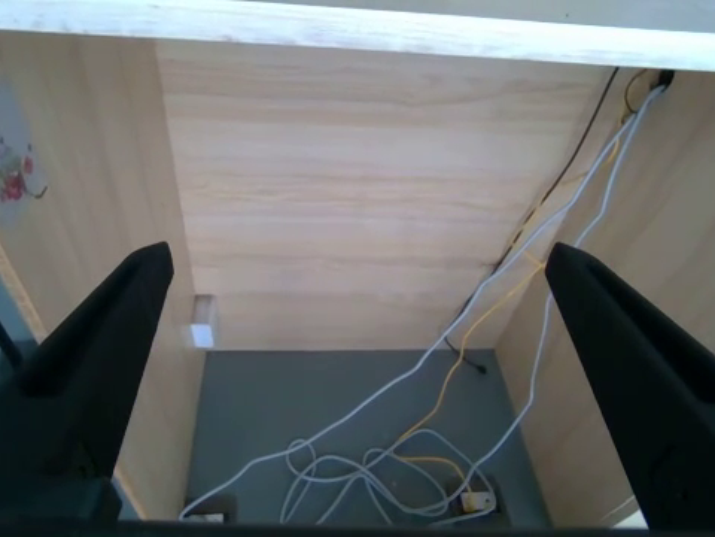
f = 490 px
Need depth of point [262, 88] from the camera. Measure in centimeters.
80.5

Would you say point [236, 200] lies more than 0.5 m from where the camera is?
yes

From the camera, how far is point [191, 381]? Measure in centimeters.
110.5

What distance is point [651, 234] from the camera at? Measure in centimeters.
87.6

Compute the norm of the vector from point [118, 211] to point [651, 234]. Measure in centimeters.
83.5

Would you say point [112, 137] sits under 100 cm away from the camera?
yes

